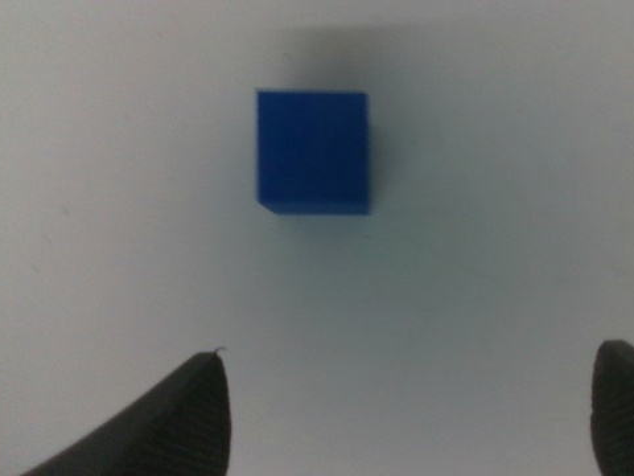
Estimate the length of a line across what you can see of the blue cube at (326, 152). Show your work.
True size ≈ 4.9 cm
Endpoints: (256, 152), (369, 152)
Size in the image = 369 − 256 = 113 px
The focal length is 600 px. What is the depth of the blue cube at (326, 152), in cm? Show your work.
Depth = focal length × true size / size in the image = 600 × 4.9 / 113 = 26.0 cm
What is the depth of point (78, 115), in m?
0.31
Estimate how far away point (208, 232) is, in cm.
30.9
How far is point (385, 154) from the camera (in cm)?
31.4
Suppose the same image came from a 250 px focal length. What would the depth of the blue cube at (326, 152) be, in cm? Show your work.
Depth = focal length × true size / size in the image = 250 × 4.9 / 113 = 10.8 cm
